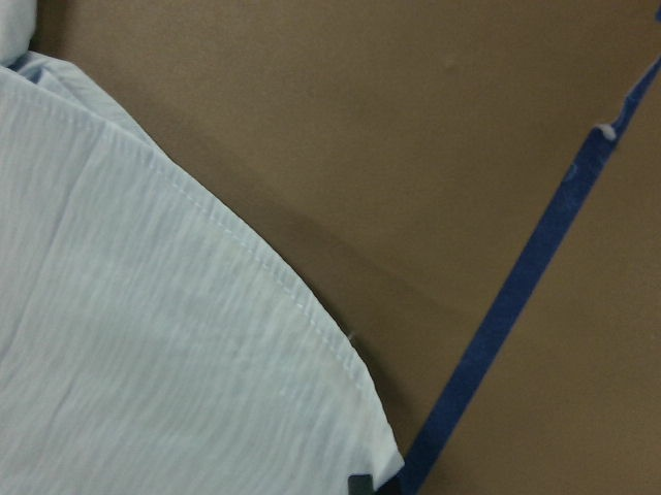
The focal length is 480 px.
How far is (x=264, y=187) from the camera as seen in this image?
182mm

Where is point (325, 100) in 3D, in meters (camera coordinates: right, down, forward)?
(-0.002, -0.055, 0.179)

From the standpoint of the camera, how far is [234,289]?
17.8cm

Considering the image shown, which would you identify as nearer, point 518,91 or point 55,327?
point 518,91

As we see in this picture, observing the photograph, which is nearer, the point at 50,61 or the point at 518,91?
the point at 518,91

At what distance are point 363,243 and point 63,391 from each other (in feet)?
0.437

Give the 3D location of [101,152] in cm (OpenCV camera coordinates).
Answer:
(-9.0, -3.7, 18.6)

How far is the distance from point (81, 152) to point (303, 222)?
9.2 centimetres

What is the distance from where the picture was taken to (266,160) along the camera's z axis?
7.17 inches

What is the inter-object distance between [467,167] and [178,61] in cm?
11.9

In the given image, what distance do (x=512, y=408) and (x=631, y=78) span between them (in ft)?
0.402

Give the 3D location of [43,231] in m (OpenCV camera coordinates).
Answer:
(-0.115, -0.006, 0.191)

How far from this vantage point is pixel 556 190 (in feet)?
0.551

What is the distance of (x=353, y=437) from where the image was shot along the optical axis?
158 mm

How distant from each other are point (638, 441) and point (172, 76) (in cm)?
21.6

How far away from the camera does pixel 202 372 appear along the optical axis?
180mm

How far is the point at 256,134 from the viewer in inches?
7.20

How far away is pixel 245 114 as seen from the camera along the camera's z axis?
184 millimetres

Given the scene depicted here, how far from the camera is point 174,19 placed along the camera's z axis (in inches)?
7.39

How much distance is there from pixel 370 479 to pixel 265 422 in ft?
0.146
